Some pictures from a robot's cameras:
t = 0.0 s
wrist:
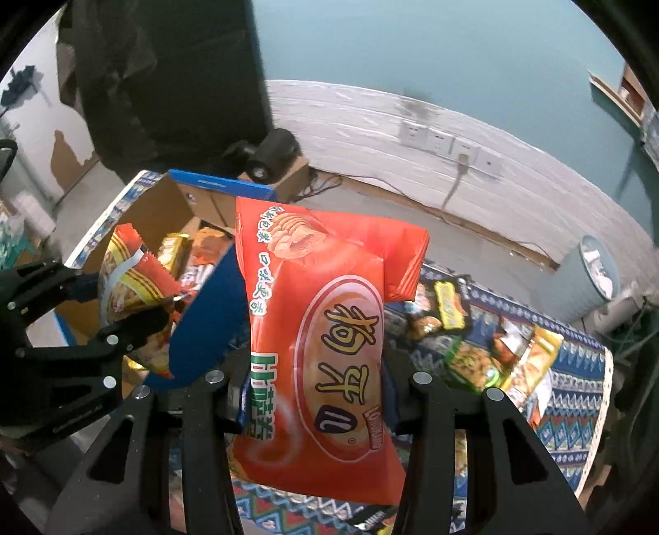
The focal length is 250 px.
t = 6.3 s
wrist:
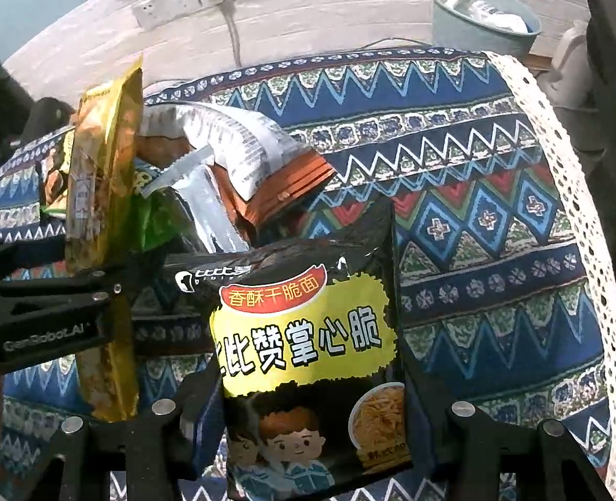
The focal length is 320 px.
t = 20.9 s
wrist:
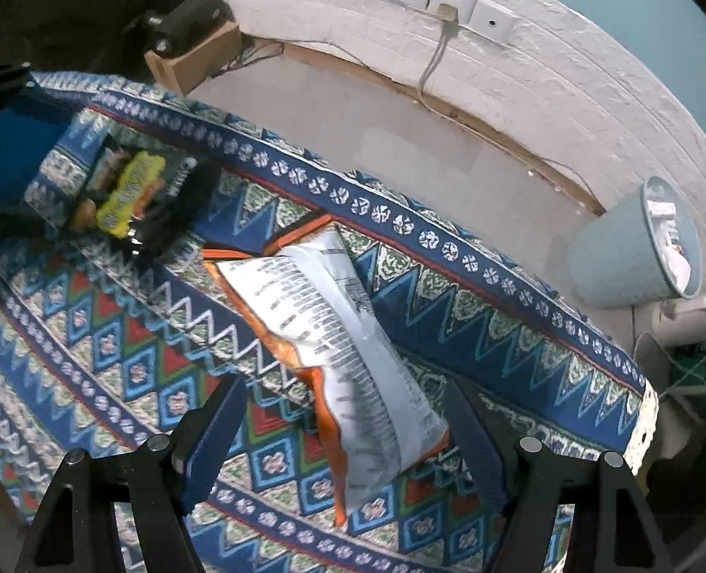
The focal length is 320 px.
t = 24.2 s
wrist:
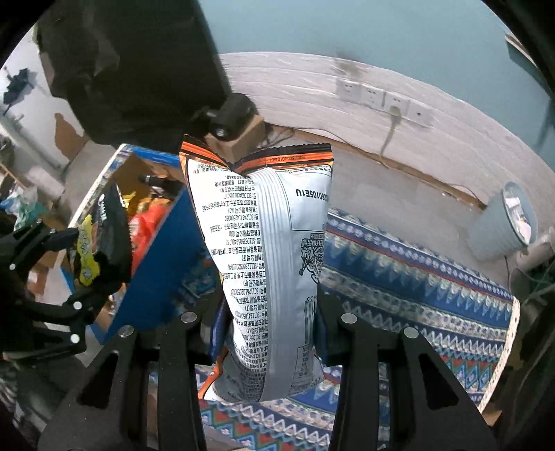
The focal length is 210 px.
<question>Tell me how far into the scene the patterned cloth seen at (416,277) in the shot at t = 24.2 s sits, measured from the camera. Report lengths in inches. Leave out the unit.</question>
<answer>10.2</answer>
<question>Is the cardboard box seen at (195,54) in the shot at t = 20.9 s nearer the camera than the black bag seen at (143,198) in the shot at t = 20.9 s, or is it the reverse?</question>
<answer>black bag</answer>
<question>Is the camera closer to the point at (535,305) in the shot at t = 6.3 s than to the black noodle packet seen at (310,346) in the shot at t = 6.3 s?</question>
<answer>no</answer>
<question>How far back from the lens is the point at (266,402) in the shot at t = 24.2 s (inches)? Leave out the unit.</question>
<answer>9.0</answer>
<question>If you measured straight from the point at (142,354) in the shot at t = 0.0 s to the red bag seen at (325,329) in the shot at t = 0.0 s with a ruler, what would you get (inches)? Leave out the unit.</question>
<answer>5.2</answer>
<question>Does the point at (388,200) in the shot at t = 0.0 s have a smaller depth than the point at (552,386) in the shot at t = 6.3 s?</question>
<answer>no</answer>
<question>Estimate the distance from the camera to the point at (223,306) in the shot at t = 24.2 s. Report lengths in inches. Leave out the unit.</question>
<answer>3.4</answer>
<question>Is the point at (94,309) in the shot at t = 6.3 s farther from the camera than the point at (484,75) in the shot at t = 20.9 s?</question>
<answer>no</answer>
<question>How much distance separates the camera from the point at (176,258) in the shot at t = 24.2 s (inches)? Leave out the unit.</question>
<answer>11.8</answer>
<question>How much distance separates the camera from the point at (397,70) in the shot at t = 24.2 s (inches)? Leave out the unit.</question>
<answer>16.8</answer>
